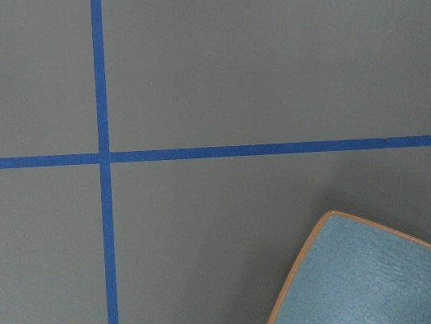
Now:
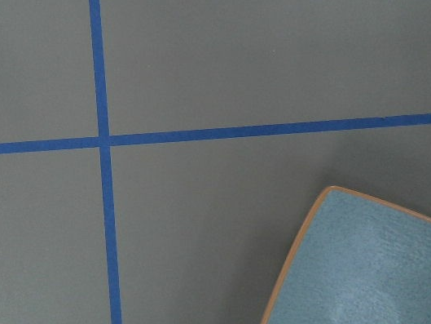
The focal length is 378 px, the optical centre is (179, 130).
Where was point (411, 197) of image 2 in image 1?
[410, 218]
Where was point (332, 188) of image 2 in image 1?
[333, 213]
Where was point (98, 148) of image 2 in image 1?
[98, 165]
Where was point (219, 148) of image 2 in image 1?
[220, 166]
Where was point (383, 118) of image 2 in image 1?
[384, 139]
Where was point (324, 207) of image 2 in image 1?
[324, 232]
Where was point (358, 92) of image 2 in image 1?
[360, 112]
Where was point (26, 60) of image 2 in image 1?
[27, 75]
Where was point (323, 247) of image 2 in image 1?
[323, 271]
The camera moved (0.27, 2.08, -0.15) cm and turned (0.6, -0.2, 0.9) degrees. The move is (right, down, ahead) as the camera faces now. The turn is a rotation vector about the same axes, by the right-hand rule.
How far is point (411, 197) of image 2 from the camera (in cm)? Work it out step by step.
In image 1: (410, 218)
Lens distortion: small
With the camera's turn undone = (410, 218) rotated by (-0.6, 0.2, -0.9) degrees = (414, 219)
Shift in y = 219 - 197 = 22 px
Pixels from centre = 219 - 130 = 89 px
Depth = (focal length * move down - pixels from centre * move ahead) / shift = (378 * 2.08 - 89 * (-0.15)) / 22 = (786.24 - (-13.35)) / 22 = 799.59 / 22 = 36.3 cm
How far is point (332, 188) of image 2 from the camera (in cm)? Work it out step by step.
In image 1: (333, 213)
Lens distortion: small
With the camera's turn undone = (333, 213) rotated by (-0.6, 0.2, -0.9) degrees = (336, 215)
Shift in y = 215 - 188 = 27 px
Pixels from centre = 215 - 130 = 85 px
Depth = (focal length * move down - pixels from centre * move ahead) / shift = (378 * 2.08 - 85 * (-0.15)) / 27 = (786.24 - (-12.75)) / 27 = 798.99 / 27 = 29.6 cm
